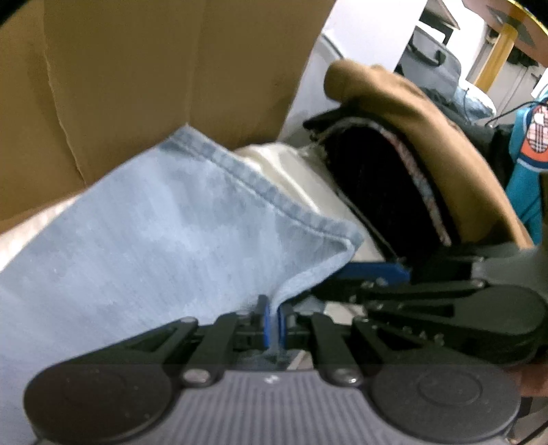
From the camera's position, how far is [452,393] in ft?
0.13

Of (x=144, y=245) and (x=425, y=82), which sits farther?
(x=425, y=82)

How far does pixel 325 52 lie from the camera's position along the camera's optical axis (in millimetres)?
214

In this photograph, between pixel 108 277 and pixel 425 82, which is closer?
pixel 108 277

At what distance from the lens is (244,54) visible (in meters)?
0.16

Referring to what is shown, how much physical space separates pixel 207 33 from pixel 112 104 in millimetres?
87

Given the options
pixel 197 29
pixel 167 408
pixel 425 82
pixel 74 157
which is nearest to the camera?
pixel 167 408

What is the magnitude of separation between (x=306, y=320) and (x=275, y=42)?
7.51 inches

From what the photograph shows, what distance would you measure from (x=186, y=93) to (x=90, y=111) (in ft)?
0.26

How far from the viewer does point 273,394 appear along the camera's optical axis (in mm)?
51

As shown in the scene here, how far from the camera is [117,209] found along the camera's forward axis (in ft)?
0.52

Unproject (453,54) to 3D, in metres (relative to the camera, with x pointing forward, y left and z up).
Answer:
(0.464, -0.533, 0.514)

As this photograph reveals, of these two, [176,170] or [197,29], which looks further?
[176,170]

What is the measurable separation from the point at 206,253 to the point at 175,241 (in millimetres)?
23

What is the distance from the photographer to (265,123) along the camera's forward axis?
231 mm

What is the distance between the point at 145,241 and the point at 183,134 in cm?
9.5

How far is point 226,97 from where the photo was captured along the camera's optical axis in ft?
0.62

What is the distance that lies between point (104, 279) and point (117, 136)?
0.379ft

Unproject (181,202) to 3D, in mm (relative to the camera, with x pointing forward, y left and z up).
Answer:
(176, 65, 19)

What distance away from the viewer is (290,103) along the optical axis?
0.22 metres

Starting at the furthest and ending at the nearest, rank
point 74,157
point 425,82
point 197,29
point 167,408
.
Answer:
point 425,82 > point 74,157 > point 197,29 > point 167,408

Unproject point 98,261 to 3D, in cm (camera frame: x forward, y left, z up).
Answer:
(14.3, 11.7, -2.2)

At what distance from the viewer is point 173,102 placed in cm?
17.3
